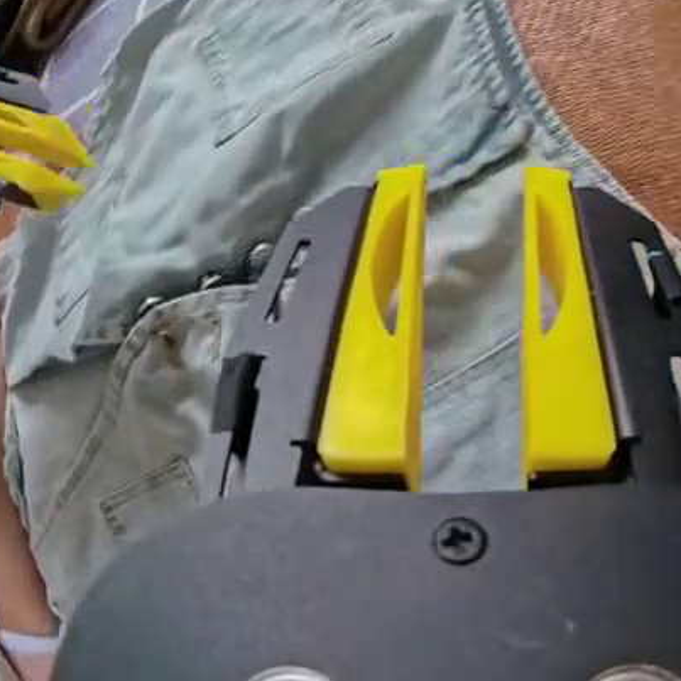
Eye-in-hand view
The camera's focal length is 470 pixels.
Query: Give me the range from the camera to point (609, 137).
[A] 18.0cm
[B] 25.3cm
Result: [B]
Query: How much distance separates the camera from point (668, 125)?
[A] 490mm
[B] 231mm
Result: [B]
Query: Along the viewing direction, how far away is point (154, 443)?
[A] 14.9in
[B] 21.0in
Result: [A]
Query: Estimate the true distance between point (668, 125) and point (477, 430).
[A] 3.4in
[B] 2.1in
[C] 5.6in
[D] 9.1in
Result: [D]
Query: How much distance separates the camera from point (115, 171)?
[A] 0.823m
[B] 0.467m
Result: [B]
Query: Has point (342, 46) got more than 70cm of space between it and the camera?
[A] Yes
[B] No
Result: [B]
